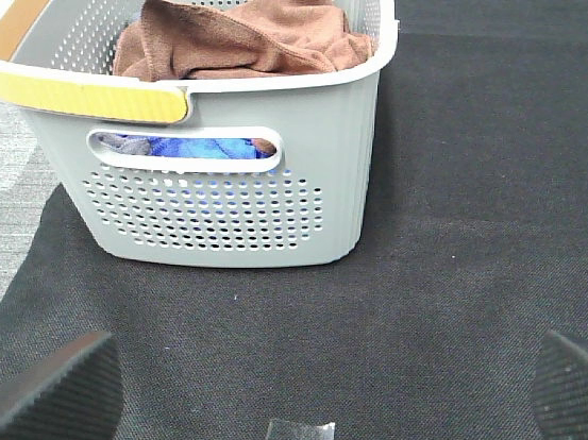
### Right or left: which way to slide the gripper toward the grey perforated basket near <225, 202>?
left

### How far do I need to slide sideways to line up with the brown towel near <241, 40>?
left by 0.073 m

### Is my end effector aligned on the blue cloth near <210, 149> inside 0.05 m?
nope

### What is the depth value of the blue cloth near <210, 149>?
0.377 m

